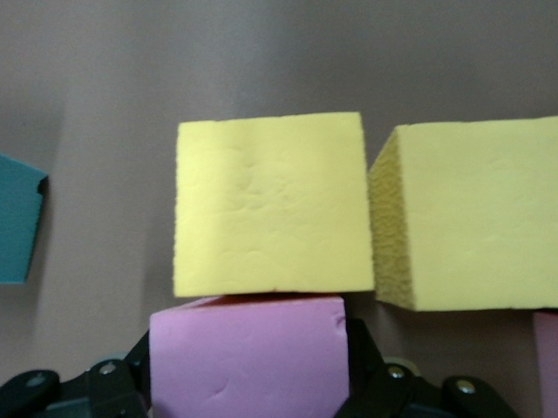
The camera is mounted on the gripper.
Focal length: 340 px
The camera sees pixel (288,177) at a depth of 10.9 cm.
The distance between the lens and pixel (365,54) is 18.3 cm.
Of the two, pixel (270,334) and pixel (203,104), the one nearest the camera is pixel (270,334).
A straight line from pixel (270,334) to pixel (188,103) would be 13.4 cm long.
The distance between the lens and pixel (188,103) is 18.4 cm.
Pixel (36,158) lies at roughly 18.5 cm from the camera.
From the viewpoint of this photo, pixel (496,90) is 17.3 cm away.
